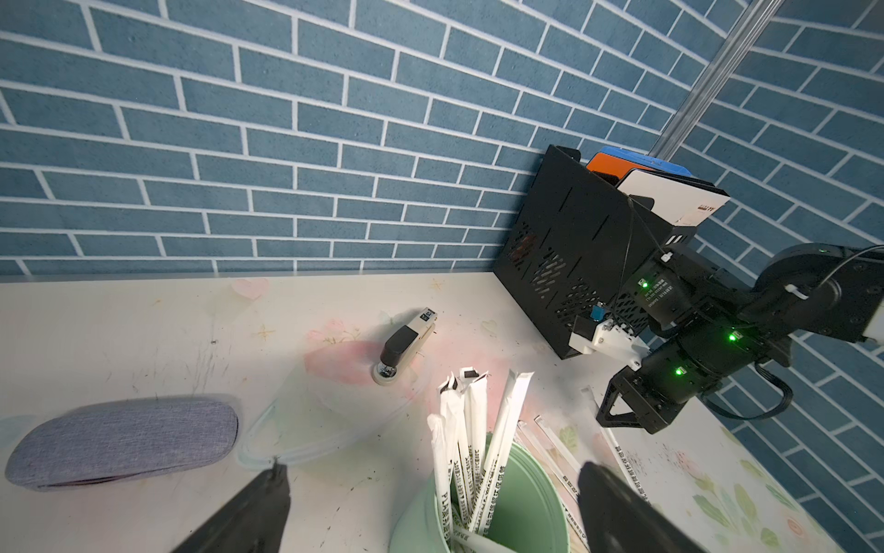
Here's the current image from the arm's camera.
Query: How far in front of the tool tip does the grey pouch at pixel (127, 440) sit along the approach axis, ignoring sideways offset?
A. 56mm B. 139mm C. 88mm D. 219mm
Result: B
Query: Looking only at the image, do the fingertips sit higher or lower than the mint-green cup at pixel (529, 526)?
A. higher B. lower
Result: A
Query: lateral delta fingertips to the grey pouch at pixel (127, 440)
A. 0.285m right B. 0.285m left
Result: B
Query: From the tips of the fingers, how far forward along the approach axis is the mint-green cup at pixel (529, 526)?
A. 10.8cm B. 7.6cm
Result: B
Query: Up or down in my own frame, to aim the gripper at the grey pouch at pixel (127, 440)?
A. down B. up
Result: A
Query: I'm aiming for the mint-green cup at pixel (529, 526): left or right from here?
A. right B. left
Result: A
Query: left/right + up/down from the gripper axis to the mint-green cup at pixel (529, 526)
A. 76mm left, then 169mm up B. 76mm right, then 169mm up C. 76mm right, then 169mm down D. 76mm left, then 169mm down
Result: C
